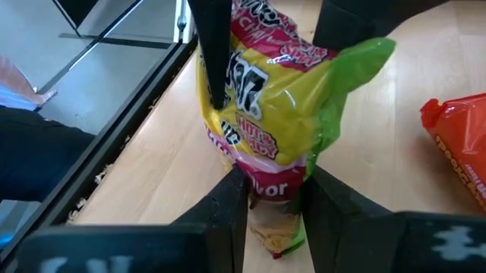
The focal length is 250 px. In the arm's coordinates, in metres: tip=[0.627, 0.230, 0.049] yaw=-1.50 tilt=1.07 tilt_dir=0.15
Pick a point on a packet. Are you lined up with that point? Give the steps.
Packet: at (292, 79)
Where the gripper would land if lowered straight down: (266, 178)
Offset right in the picture ≈ 0.012 m
Offset up in the picture ≈ 0.002 m
Picture right, in the arm's axes = (cos(yaw), sin(yaw)) = (cos(-1.50), sin(-1.50)) = (0.071, -0.997)
Picture up, in the arm's axes = (-sin(yaw), cos(yaw)) = (0.997, 0.071)
Move = offset right × picture right + offset up × picture up = 0.012 × (0.071, -0.997) + 0.002 × (0.997, 0.071) = (0.003, -0.012) m
Goal = tip + move = (0.627, 0.230) + (0.003, -0.012) = (0.630, 0.218) m
Length of the move = √(0.003² + (-0.012)²) = 0.012 m
Lined up (within 0.02 m)? 0.012 < 0.02, so yes
